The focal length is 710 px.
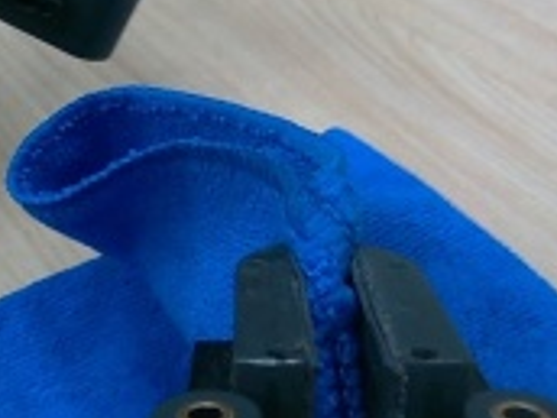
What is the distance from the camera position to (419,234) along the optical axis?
0.192 meters

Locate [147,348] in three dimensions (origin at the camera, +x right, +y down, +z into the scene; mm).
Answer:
(-37, 40, 198)

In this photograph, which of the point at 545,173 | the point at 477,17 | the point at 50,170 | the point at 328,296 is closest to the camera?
the point at 328,296

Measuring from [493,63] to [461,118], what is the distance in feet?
0.125

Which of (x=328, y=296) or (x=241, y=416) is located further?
(x=328, y=296)

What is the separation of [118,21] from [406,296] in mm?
139

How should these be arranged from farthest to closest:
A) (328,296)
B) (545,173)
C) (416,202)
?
(545,173)
(416,202)
(328,296)

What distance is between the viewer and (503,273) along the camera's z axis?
0.181 meters

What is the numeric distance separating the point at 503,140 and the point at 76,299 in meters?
0.155

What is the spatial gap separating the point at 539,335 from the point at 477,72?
0.467 feet

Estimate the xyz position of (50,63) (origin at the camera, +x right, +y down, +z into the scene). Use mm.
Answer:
(-102, -65, 316)

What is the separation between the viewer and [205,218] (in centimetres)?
12.4

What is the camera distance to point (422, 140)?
0.256 meters

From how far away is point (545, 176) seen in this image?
23.8 cm

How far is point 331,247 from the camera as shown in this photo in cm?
9.4

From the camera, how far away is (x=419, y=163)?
247 millimetres

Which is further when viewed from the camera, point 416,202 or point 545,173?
point 545,173

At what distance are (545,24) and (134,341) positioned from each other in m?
0.216

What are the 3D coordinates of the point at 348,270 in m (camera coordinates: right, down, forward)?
(0.009, 0.008, 0.095)

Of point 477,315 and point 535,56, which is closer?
point 477,315

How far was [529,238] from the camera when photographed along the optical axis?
0.219 meters

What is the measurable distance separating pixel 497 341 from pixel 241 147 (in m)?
0.087

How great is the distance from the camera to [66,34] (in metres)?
0.195
